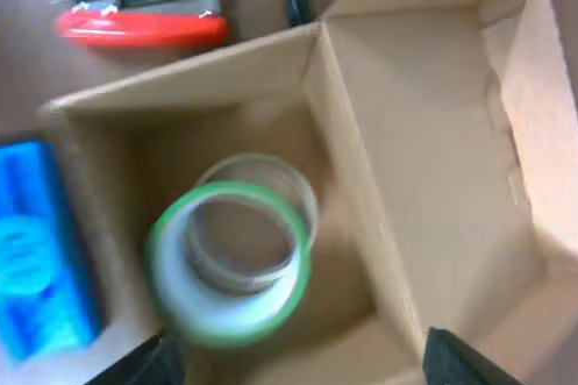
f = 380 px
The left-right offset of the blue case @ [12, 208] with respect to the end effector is 19 cm left.
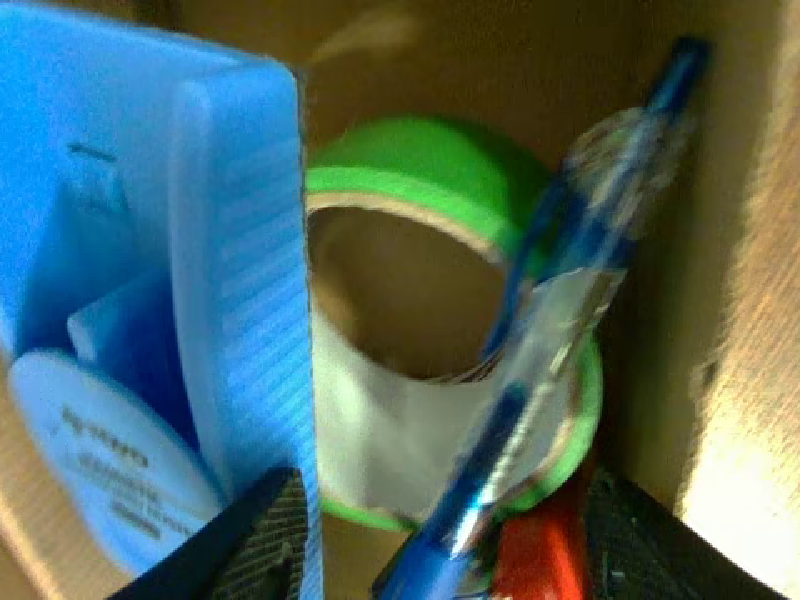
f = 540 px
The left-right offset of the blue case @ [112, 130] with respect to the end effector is 5 cm left.
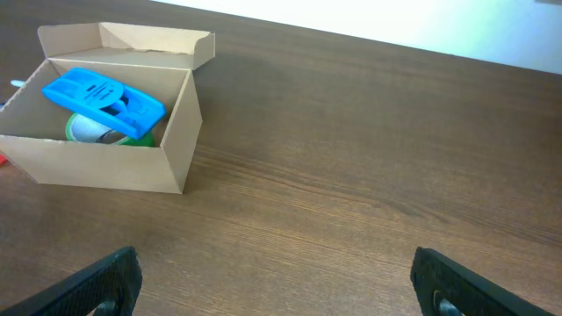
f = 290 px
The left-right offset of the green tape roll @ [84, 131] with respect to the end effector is 25 cm left.
